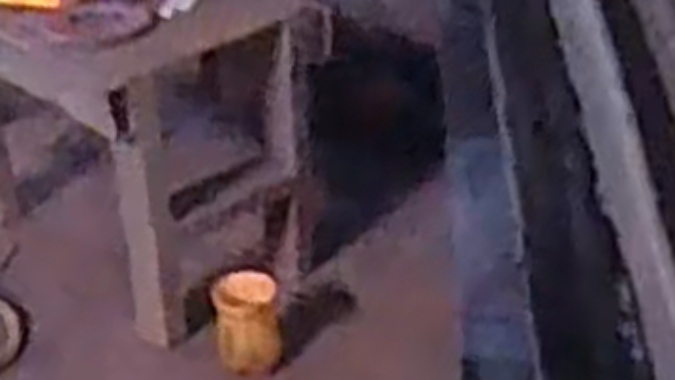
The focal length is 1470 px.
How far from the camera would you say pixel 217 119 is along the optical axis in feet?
4.377

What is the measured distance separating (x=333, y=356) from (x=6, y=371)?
1.023 ft

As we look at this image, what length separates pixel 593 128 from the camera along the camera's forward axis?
1.126 meters

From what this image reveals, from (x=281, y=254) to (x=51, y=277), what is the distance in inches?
9.75

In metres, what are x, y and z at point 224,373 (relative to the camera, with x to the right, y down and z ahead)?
(-0.106, 0.173, 1.377)

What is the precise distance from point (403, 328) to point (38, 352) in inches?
13.88

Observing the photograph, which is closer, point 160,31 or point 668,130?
point 668,130

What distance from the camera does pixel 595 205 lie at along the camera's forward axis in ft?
3.479

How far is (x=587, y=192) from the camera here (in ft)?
3.510

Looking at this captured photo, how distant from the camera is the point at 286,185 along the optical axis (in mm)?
1437

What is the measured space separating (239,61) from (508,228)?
415 millimetres

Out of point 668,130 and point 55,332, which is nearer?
point 668,130

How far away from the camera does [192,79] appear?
130.8cm

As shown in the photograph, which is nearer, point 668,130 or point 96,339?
point 668,130

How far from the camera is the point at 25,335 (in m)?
1.414

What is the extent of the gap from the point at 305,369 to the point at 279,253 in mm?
123

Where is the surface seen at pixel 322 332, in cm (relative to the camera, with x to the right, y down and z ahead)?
(-1.5, 14.0, 144.6)

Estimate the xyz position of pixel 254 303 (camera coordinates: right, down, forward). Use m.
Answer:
(-0.074, 0.102, 1.317)

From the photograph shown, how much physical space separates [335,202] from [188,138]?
28.9cm

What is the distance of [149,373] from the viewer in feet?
4.502

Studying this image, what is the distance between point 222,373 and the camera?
137.7 cm
